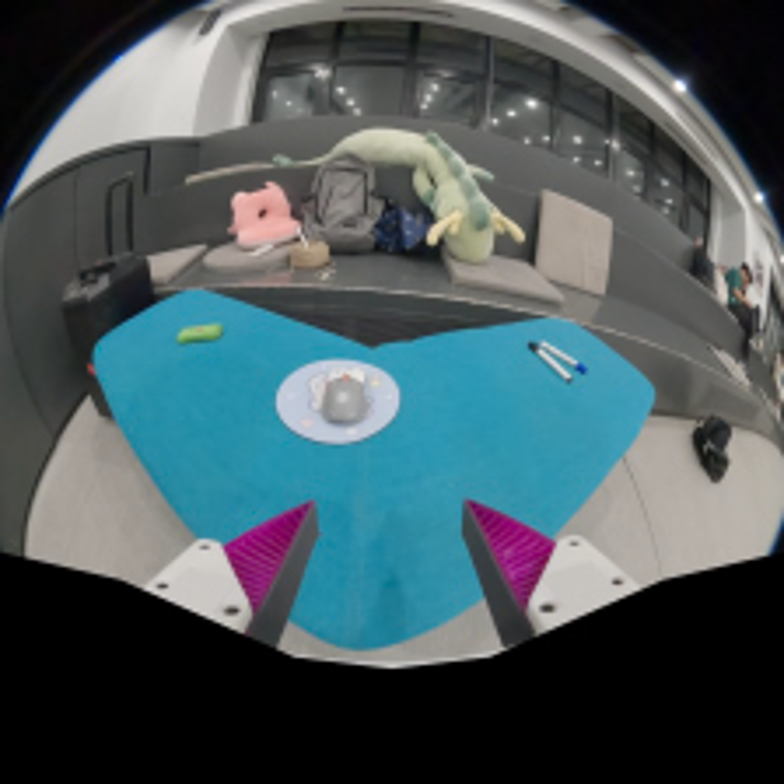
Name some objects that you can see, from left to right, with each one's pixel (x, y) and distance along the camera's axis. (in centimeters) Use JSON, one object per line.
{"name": "gray cushion", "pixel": [166, 267], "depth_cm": 92.5}
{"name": "green object", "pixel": [211, 330], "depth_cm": 59.0}
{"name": "gray cushion", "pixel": [229, 257], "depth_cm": 99.1}
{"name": "pink plush toy", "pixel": [260, 218], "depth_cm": 111.9}
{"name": "round light blue mat", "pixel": [292, 400], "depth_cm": 47.8}
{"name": "gray backpack", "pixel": [341, 211], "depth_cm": 107.8}
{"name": "gray computer mouse", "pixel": [344, 400], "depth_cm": 44.0}
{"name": "dark blue bag", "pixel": [404, 232], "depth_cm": 113.0}
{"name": "green dragon plush toy", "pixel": [470, 222], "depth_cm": 97.6}
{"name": "gray cushion", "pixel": [505, 274], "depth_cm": 110.1}
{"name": "gray cushion", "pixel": [575, 243], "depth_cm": 120.6}

